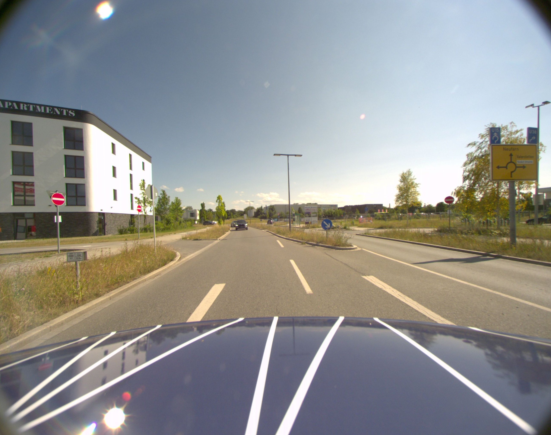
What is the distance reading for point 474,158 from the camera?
46.8ft

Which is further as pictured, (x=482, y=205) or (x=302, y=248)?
(x=482, y=205)

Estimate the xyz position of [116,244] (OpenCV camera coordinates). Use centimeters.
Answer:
(-1095, 186, 1340)

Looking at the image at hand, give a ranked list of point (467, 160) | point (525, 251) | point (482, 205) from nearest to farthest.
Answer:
1. point (525, 251)
2. point (482, 205)
3. point (467, 160)

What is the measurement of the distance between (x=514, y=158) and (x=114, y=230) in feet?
119

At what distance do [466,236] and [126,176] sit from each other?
128ft

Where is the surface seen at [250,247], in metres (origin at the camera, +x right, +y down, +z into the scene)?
(-1.41, 1.70, 11.06)

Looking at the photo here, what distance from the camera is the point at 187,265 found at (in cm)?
722

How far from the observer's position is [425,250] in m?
8.93

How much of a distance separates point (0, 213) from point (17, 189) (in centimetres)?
272

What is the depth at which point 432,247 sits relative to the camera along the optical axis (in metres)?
9.49

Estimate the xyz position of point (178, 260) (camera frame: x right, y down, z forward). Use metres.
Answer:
(-3.90, 1.73, 7.77)

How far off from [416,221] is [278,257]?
3085 cm

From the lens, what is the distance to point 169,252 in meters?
8.44

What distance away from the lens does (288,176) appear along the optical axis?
56.4 feet

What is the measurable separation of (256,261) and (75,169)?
27.5 meters

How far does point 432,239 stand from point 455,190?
851 cm

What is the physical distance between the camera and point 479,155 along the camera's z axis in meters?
14.9

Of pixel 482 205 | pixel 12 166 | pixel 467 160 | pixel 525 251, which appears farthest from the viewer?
pixel 12 166

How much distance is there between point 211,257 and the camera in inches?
333

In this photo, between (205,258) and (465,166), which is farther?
(465,166)

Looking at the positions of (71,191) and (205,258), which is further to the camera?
(71,191)

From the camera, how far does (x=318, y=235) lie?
10999 millimetres
